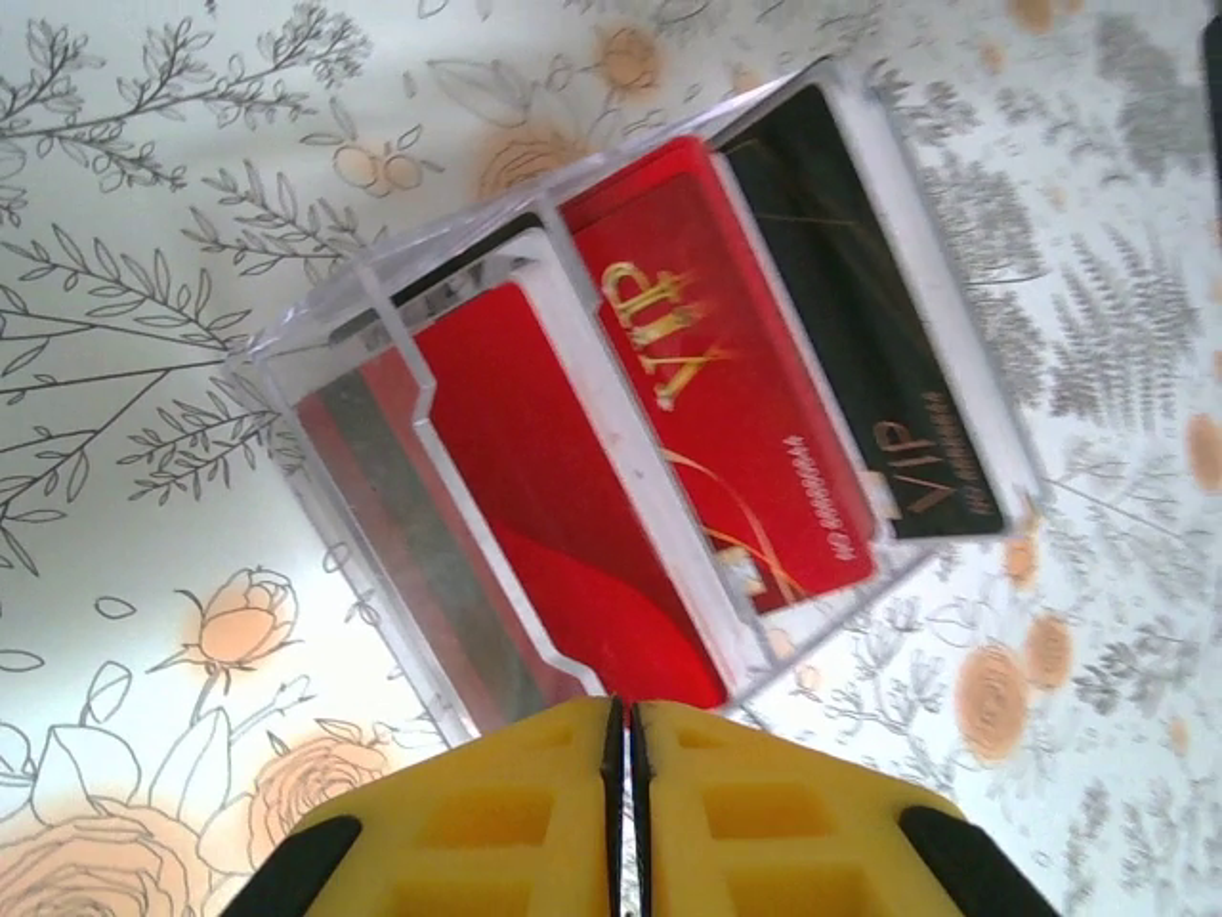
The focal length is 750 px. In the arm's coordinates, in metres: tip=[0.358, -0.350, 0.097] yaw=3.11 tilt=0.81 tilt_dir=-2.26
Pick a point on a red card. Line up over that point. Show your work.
Red card: pixel (711, 358)
Where the gripper would land: (437, 673)
Error right in the picture ≈ 0.035 m
Error up in the picture ≈ 0.060 m
Picture right, in the arm's axes = (cos(yaw), sin(yaw)) = (cos(3.11), sin(3.11)) = (-1.000, 0.032)
Picture up, in the arm's axes = (-sin(yaw), cos(yaw)) = (-0.032, -1.000)
Move = error right × picture right + error up × picture up = 0.035 × (-1.000, 0.032) + 0.060 × (-0.032, -1.000) = (-0.037, -0.059) m
Goal = tip + move = (0.358, -0.350) + (-0.037, -0.059) = (0.321, -0.409) m
Length of the move = √((-0.037)² + (-0.059)²) = 0.070 m
Lined up to begin with (within 0.02 m)? 0.070 ≥ 0.02, so no
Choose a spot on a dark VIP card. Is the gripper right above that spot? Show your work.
Dark VIP card: pixel (791, 161)
Where the gripper would land: (437, 673)
Error right in the picture ≈ 0.037 m
Error up in the picture ≈ 0.090 m
Picture right, in the arm's axes = (cos(yaw), sin(yaw)) = (cos(3.11), sin(3.11)) = (-1.000, 0.032)
Picture up, in the arm's axes = (-sin(yaw), cos(yaw)) = (-0.032, -1.000)
Move = error right × picture right + error up × picture up = 0.037 × (-1.000, 0.032) + 0.090 × (-0.032, -1.000) = (-0.040, -0.089) m
Goal = tip + move = (0.358, -0.350) + (-0.040, -0.089) = (0.318, -0.439) m
Length of the move = √((-0.040)² + (-0.089)²) = 0.098 m
Lined up (within 0.02 m)? 0.098 ≥ 0.02, so no
